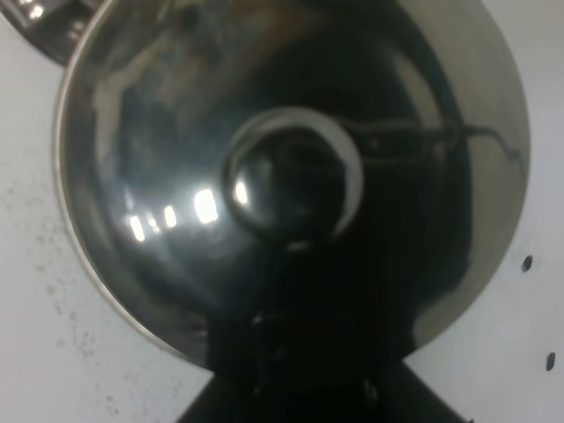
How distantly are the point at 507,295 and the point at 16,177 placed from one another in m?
0.274

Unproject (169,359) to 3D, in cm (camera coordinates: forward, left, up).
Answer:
(24.3, 5.0, -6.6)

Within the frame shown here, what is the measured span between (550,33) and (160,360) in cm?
27.9

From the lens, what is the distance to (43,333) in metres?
0.218

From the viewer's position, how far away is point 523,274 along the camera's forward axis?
32.7 cm

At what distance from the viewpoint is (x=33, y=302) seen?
21.5cm

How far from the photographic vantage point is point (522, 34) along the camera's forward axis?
0.299 m

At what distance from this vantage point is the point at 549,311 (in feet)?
1.127

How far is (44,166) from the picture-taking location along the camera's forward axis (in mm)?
208

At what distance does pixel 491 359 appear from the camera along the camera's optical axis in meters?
0.327

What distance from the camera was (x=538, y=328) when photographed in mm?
341

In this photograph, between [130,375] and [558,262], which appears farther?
[558,262]

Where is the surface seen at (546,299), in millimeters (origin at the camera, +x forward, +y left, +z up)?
(341, -169, -53)

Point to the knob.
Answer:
(291, 185)

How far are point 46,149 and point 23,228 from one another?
32mm

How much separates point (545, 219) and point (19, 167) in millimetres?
291

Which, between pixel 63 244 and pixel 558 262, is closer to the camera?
pixel 63 244
